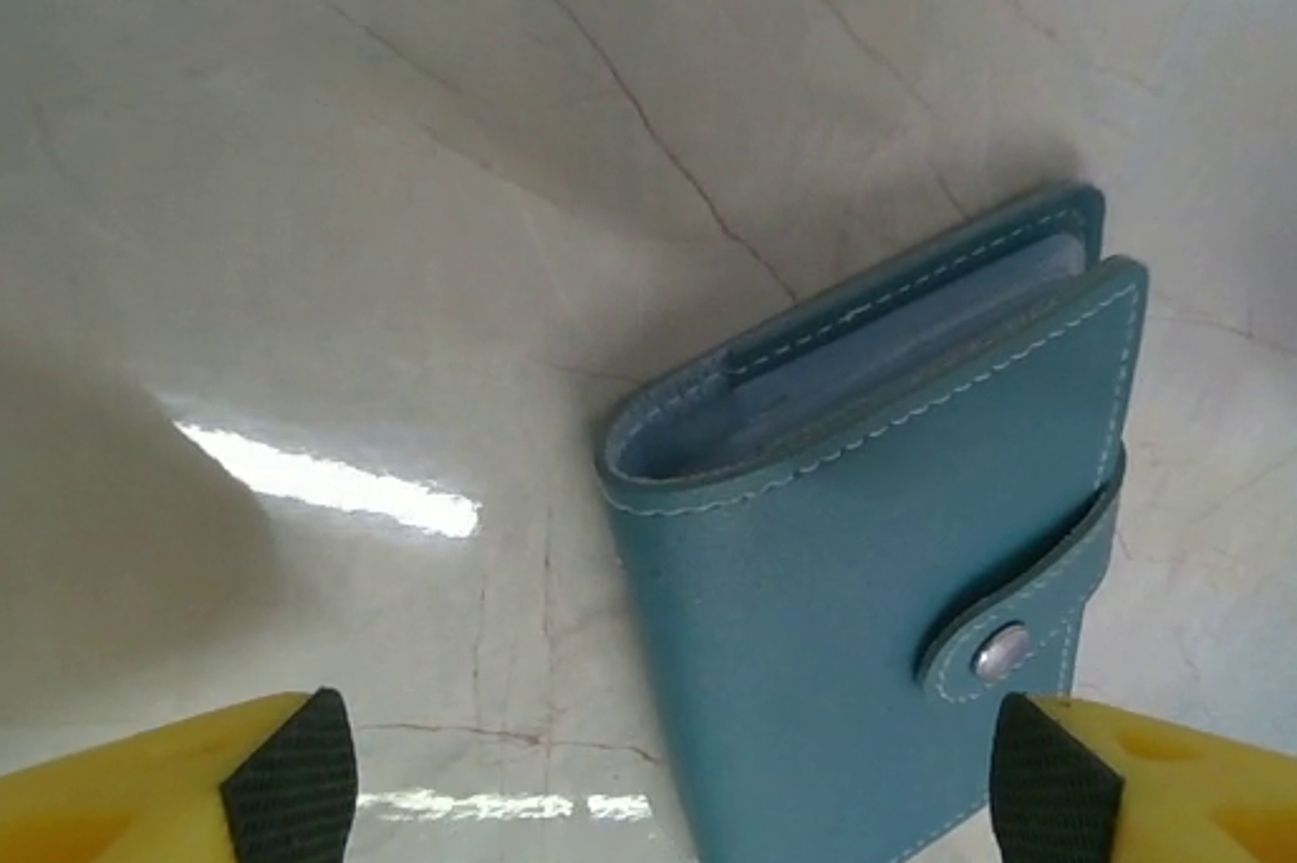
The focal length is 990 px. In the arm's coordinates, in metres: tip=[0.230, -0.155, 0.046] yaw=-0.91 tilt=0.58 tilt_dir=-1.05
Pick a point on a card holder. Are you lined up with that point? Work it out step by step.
Card holder: at (861, 505)
Where the gripper would land: (524, 561)
Offset right in the image ≈ 0.033 m
Offset up in the image ≈ 0.007 m
Image right, in the arm's axes = (cos(yaw), sin(yaw)) = (cos(-0.91), sin(-0.91)) = (0.614, -0.790)
Image up, in the arm's axes = (-sin(yaw), cos(yaw)) = (0.790, 0.614)
Move = offset right × image right + offset up × image up = 0.033 × (0.614, -0.790) + 0.007 × (0.790, 0.614) = (0.026, -0.022) m
Goal = tip + move = (0.230, -0.155) + (0.026, -0.022) = (0.256, -0.177) m
Distance to move = √(0.026² + (-0.022)²) = 0.034 m
Lined up (within 0.02 m)? 0.034 ≥ 0.02, so no
